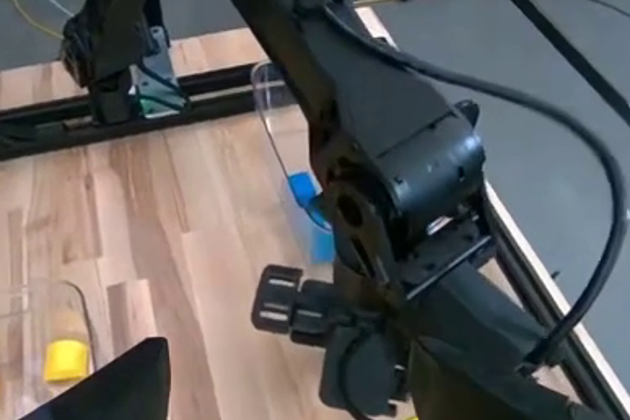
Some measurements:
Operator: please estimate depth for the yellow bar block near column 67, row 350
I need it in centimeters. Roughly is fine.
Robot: 49
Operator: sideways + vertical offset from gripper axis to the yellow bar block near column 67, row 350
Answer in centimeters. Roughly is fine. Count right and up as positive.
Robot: (-18, -19)
